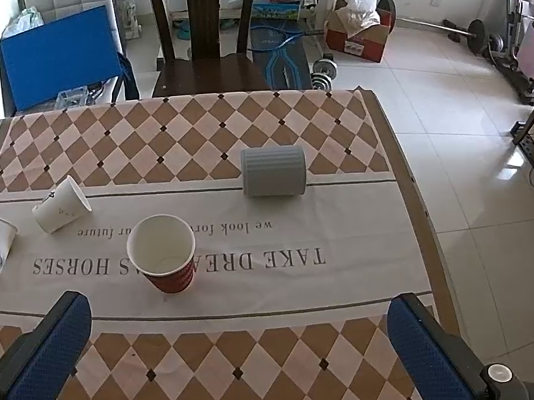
If the grey ribbed cup at 275,171 were moved to the other side of the red cup at 160,242, which way would it travel in the picture, right or left? Return JSON. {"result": "left"}
If this photo were mirrored by mistake, on which side of the grey ribbed cup at 275,171 would the red cup at 160,242 appear, right or left? Return JSON. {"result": "right"}
